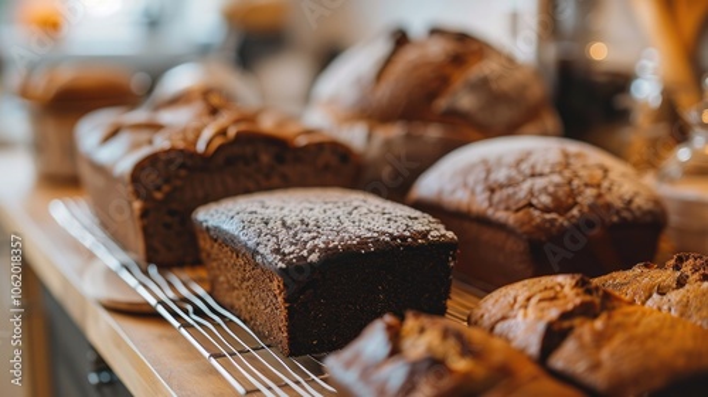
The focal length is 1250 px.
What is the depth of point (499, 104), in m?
1.090
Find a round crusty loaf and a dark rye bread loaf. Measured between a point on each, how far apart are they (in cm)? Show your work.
Round crusty loaf: at (424, 101), depth ≈ 109.5 cm
Dark rye bread loaf: at (193, 166), depth ≈ 100.8 cm
Difference in the image plane ≈ 20.0 cm
Depth difference = 109.5 − 100.8 = 8.7 cm
Distance = √(difference in the image plane² + depth difference²) = √(20.0² + 8.7²) = 21.8 cm
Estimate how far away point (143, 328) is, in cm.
90.0
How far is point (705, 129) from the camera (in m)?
1.004
